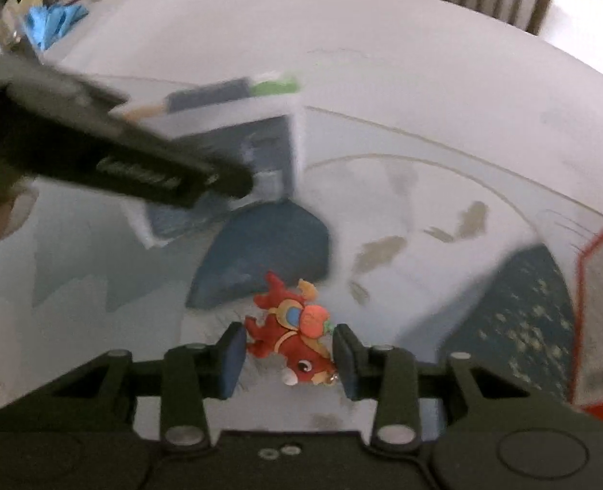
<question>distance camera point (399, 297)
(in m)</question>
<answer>0.19 m</answer>
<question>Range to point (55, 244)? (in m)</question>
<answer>0.22 m</answer>
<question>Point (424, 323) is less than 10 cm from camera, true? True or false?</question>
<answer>false</answer>
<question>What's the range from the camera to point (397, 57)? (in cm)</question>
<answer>31 cm</answer>
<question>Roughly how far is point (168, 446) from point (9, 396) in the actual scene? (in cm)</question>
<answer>21 cm</answer>
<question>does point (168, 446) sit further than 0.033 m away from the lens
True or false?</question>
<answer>true</answer>
